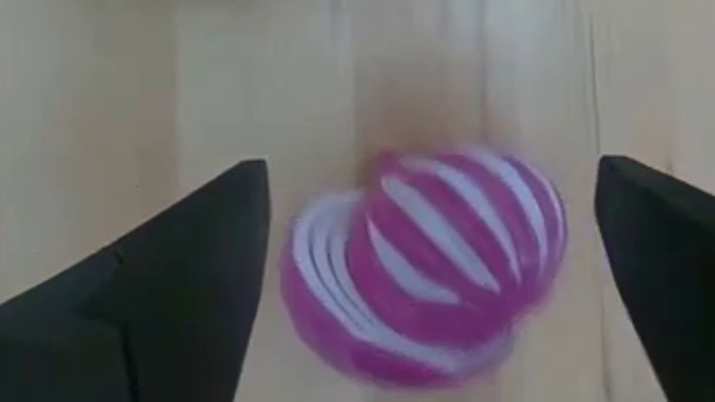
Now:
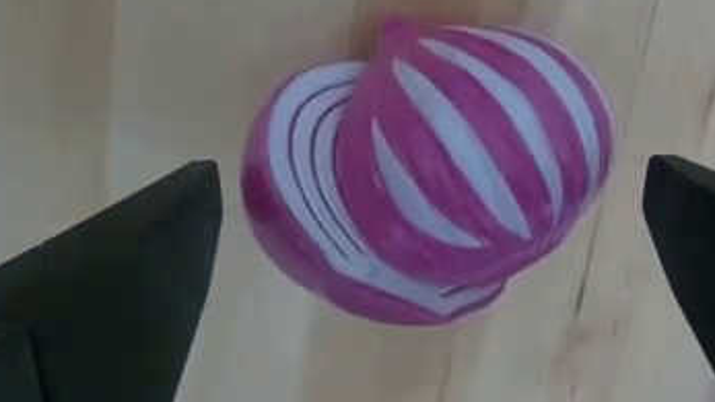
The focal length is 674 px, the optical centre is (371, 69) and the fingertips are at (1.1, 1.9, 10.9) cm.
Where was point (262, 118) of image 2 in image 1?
[289, 234]
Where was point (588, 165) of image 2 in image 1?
[536, 234]
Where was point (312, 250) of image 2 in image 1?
[335, 325]
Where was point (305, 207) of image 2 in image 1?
[328, 294]
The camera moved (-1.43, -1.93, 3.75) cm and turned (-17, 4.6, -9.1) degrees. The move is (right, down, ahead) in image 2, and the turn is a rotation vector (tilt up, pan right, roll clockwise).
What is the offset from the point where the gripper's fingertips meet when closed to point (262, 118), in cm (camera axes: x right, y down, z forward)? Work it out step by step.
Match in image 1: (289, 234)
Lens distortion: small
With the camera's turn undone = (289, 234) rotated by (17, -4.6, 9.1) degrees = (227, 13)
Disparity in y = 13 - 118 = -105 px
Pixels from centre = 13 - 69 = -56 px
Depth = (focal length * move down - pixels from centre * move ahead) / disparity = (674 * (-1.93) - (-56) * 3.75) / (-105) = (-1300.82 - (-210)) / (-105) = -1090.82 / (-105) = 10.4 cm
Right of the camera = (x - centre x) * depth / focal length = (262 - 371) * 10.4 / 674 = -1.7 cm
Down from the camera = (y - centre y) * depth / focal length = (118 - 69) * 10.4 / 674 = 0.8 cm
From the fingertips = (right, down, depth) - fingertips = (-1.7, 0.8, 10.4) - (1.1, 1.9, 10.9) = (-2.8, -1.1, -0.5) cm
Between the fingers? maybe
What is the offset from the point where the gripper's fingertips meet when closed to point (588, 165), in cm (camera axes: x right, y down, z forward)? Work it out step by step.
Match in image 1: (536, 234)
Lens distortion: small
With the camera's turn undone = (536, 234) rotated by (17, -4.6, 9.1) degrees = (464, 49)
Disparity in x = 464 - 588 = -124 px
Pixels from centre = 464 - 371 = 93 px
Depth = (focal length * move right - pixels from centre * move ahead) / disparity = (674 * (-1.43) - 93 * 3.75) / (-124) = (-963.82 - 348.75) / (-124) = -1312.57 / (-124) = 10.6 cm
Right of the camera = (x - centre x) * depth / focal length = (588 - 371) * 10.6 / 674 = 3.4 cm
Down from the camera = (y - centre y) * depth / focal length = (165 - 69) * 10.6 / 674 = 1.5 cm
From the fingertips = (right, down, depth) - fingertips = (3.4, 1.5, 10.6) - (1.1, 1.9, 10.9) = (2.3, -0.4, -0.3) cm
Between the fingers? maybe
